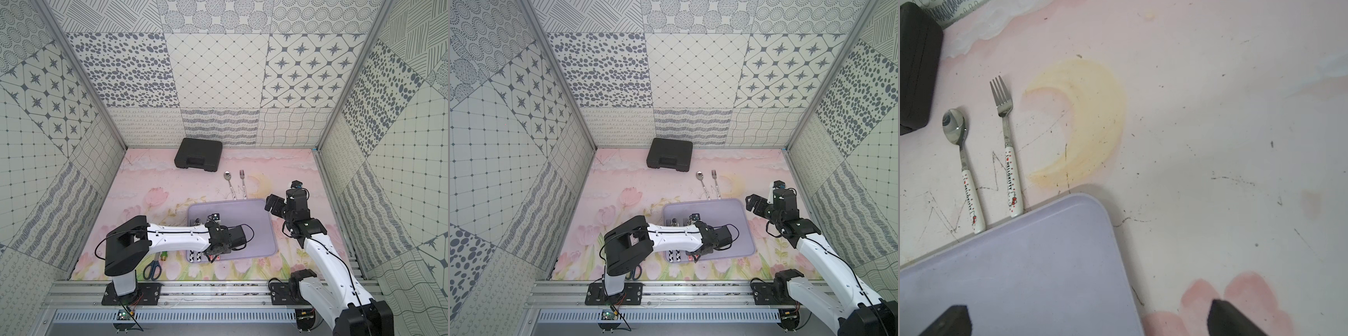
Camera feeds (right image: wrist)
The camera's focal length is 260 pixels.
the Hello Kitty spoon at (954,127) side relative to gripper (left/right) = Left
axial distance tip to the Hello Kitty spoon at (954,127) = 277 mm
